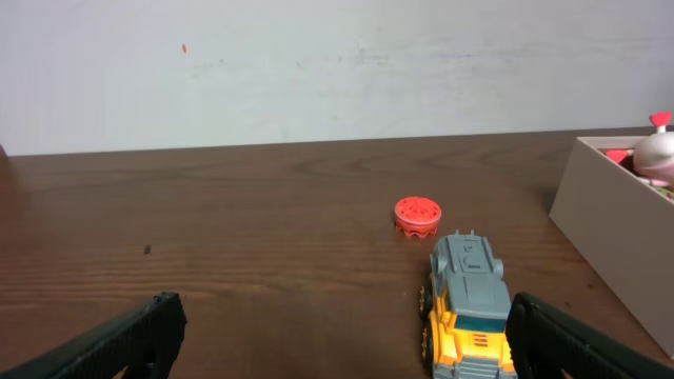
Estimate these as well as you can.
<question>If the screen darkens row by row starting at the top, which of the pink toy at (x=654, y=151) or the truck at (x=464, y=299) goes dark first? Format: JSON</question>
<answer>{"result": "the pink toy"}</answer>
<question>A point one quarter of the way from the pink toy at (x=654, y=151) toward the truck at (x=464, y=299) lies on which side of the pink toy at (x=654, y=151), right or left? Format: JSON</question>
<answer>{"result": "left"}</answer>
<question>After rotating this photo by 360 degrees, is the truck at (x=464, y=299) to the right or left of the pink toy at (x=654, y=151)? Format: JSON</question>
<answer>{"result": "left"}</answer>
